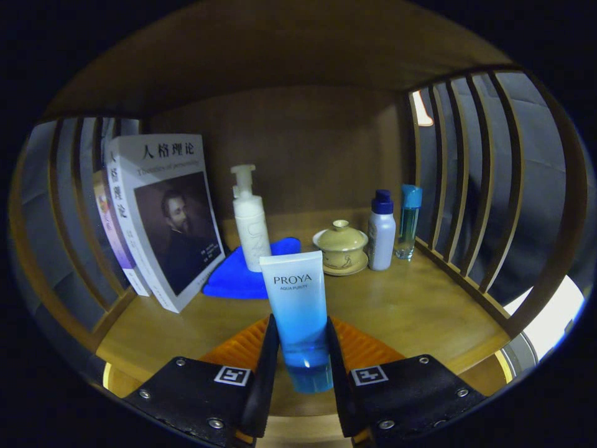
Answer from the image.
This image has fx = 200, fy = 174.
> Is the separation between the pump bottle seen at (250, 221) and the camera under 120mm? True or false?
False.
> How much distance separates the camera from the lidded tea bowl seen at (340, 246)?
Maybe 26.8cm.
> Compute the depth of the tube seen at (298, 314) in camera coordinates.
Its depth is about 11.5cm.
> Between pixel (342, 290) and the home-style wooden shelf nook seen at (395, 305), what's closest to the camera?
The nearer one is the home-style wooden shelf nook seen at (395, 305).
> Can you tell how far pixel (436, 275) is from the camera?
That's 25.5cm.
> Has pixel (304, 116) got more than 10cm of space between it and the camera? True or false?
True.
